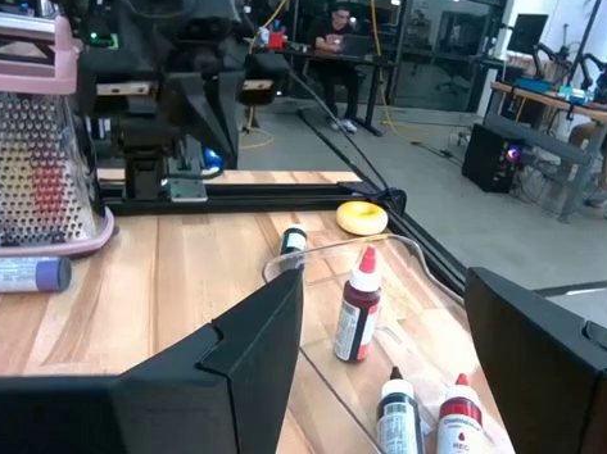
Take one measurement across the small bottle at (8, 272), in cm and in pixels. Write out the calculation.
True span: about 3.3 cm
Edge pixels: (8, 258), (9, 291)
Span in pixels = sqrt((9 - 8)^2 + (291 - 258)^2) = 33 px
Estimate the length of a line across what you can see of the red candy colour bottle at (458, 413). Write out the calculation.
True span: about 3.3 cm
Edge pixels: (440, 413), (480, 413)
Span in pixels = 480 - 440 = 40 px
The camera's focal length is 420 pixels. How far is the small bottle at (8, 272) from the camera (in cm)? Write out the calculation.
Depth = focal length * true span / span in pixels = 420 * 3.3 / 33 = 42.0 cm
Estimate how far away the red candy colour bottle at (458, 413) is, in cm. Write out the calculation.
Depth = focal length * true span / span in pixels = 420 * 3.3 / 40 = 34.6 cm
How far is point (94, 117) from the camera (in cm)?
34.0
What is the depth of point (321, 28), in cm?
422.5
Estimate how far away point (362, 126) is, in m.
4.97
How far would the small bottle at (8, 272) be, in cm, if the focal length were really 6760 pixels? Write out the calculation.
Depth = focal length * true span / span in pixels = 6760 * 3.3 / 33 = 676.0 cm
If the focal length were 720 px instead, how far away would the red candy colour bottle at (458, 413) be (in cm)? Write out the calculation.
Depth = focal length * true span / span in pixels = 720 * 3.3 / 40 = 59.4 cm
